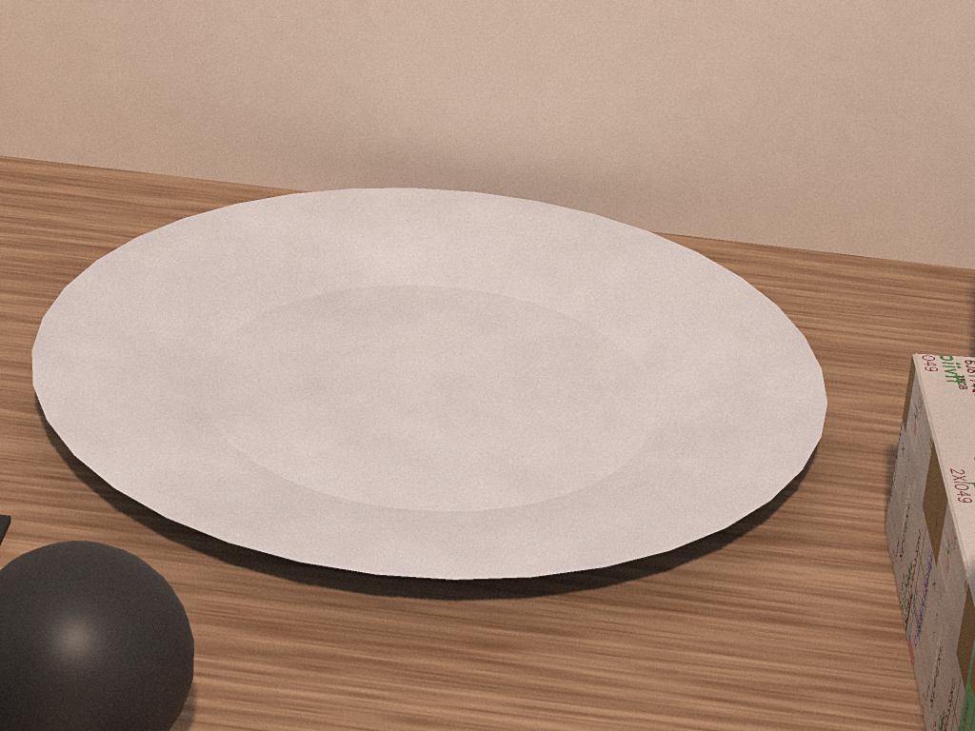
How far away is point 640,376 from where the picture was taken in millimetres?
933

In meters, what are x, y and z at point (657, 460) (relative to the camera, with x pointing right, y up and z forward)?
(0.053, -0.030, 0.880)

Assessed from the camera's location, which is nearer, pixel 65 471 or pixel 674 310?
pixel 65 471

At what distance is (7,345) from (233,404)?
8.6 centimetres

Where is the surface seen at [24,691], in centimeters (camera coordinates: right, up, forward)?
(-11.5, -8.1, 70.0)

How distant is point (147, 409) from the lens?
0.880m

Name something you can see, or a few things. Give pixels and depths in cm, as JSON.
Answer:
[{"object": "plate", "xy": [428, 383], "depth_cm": 92.0}]

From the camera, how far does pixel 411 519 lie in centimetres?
84.0

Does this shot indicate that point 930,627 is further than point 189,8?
No

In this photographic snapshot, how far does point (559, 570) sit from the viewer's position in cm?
80.6

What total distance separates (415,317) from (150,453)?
0.137m

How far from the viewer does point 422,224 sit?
100.3 cm

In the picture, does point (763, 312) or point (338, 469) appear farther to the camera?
point (763, 312)

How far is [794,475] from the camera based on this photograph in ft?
2.825

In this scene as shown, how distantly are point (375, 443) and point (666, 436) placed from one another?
9.2 cm

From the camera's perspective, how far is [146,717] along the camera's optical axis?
0.710m

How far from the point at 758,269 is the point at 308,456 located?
0.713 ft

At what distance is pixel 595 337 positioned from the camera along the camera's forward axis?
954mm
